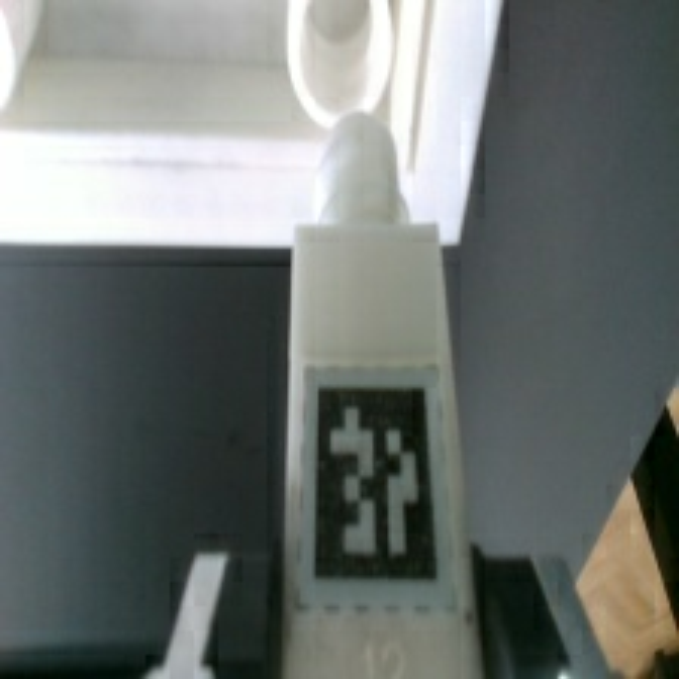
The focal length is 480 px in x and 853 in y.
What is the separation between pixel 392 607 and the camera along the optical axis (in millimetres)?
71

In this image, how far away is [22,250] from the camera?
0.694 feet

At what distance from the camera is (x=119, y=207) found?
0.171m

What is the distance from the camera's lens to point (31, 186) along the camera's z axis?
0.542ft

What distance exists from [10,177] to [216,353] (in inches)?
4.07

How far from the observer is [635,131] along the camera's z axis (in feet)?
0.674

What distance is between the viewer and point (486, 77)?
0.515 ft

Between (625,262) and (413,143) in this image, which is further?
(625,262)

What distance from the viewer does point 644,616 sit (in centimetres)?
204.1

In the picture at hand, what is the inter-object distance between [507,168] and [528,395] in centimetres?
9.9

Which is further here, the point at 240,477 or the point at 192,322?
the point at 240,477

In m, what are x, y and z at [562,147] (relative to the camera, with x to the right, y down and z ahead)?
(0.094, -0.045, 0.206)

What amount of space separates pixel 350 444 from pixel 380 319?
14 mm

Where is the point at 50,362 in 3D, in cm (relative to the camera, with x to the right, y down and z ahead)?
(-14.8, 0.8, 24.2)

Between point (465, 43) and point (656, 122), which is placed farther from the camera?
point (656, 122)

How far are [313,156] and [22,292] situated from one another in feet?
0.493

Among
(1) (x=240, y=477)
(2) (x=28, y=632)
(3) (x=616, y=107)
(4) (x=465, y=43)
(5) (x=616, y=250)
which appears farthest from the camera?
(2) (x=28, y=632)

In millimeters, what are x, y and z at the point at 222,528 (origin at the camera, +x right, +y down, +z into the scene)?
(-81, 73, 321)

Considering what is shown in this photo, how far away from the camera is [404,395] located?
8.0 centimetres

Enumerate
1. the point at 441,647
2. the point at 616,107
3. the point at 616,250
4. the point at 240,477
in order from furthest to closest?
the point at 240,477, the point at 616,250, the point at 616,107, the point at 441,647

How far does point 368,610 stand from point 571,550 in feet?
1.134

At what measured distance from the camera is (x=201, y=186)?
169 mm

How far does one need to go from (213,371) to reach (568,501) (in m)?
0.244
